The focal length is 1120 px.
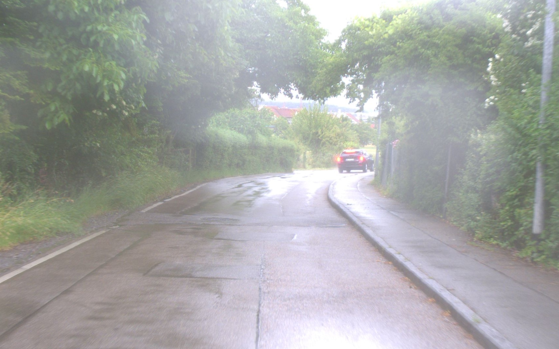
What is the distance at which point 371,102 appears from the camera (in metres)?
22.1

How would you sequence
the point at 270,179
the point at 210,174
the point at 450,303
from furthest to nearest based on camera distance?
1. the point at 270,179
2. the point at 210,174
3. the point at 450,303

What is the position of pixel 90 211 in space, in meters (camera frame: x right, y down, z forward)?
(-3.31, 0.64, 19.68)

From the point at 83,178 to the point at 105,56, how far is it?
5.61m

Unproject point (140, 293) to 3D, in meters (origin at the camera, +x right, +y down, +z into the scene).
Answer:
(-1.46, 1.24, 11.81)

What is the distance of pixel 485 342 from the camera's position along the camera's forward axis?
8520mm

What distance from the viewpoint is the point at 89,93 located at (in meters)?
18.6

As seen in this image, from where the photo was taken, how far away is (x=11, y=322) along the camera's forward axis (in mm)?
9765

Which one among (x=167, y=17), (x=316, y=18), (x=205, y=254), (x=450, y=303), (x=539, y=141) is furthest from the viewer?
(x=316, y=18)

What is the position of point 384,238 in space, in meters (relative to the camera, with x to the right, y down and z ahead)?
(1.74, 1.06, 18.67)

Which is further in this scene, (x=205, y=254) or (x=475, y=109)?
(x=475, y=109)

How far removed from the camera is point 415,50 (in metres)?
23.0

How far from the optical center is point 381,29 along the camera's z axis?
24.5m

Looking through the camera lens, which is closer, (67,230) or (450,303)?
(450,303)

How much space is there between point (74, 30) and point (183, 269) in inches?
302

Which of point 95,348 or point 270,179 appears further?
point 270,179

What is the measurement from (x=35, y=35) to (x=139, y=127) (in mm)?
7495

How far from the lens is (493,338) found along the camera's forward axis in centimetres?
850

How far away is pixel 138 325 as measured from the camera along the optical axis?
380 inches

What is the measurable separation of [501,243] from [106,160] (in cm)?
997

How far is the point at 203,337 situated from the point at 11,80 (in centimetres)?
1006

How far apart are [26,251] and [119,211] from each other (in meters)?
7.05

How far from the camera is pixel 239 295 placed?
465 inches
